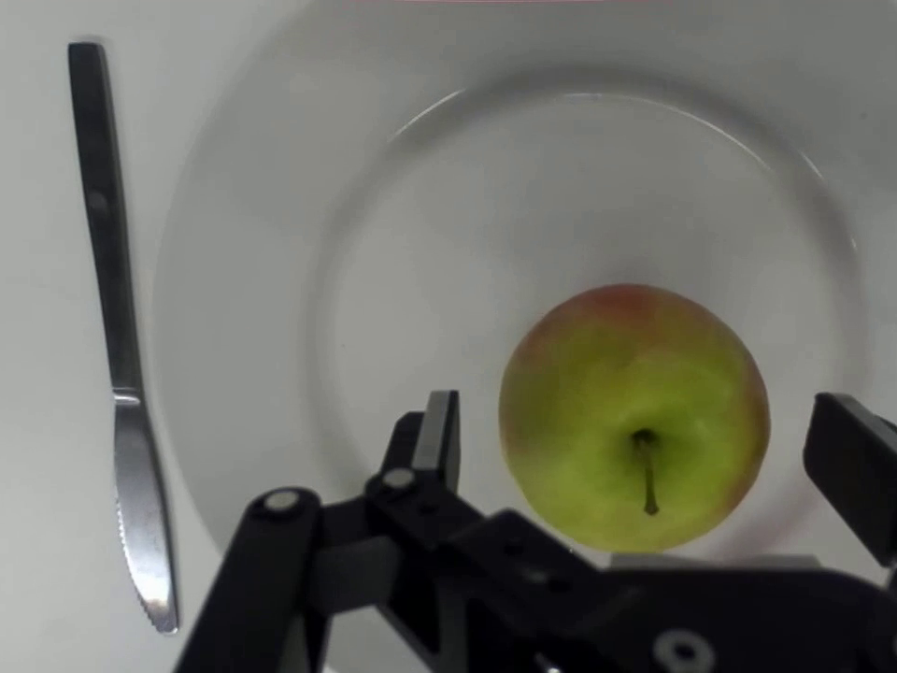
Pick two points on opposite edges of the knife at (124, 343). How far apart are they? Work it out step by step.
True span ≈ 20.4 cm
Endpoints: (91, 41), (156, 630)
Apparent span = √((156 - 91)² + (630 - 41)²) = 593 px
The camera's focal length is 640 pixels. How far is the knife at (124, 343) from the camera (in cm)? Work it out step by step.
Distance = focal length × true span / apparent span = 640 × 20.4 / 593 = 22.0 cm
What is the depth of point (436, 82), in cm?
19.4
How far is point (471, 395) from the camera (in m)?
0.214
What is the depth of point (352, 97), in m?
0.195
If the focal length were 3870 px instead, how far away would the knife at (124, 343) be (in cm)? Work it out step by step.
Distance = focal length × true span / apparent span = 3870 × 20.4 / 593 = 133.1 cm
